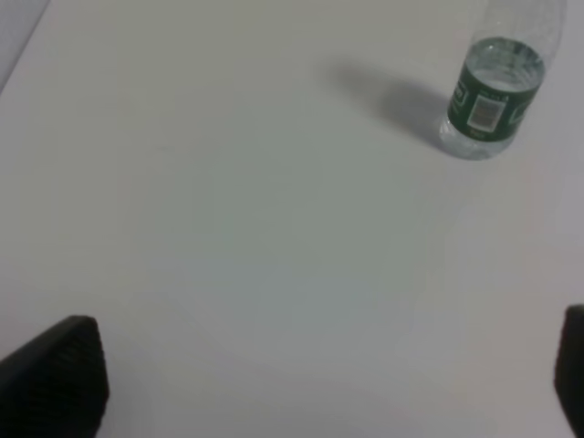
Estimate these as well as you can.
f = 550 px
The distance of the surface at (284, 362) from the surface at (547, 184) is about 25.7 centimetres.
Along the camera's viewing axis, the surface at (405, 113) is 49.4 centimetres out.
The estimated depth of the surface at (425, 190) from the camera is 43.7 centimetres.
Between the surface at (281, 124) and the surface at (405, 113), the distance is 11.1 centimetres.
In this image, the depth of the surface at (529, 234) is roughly 41.2 centimetres.
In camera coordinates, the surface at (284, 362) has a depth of 34.4 centimetres.
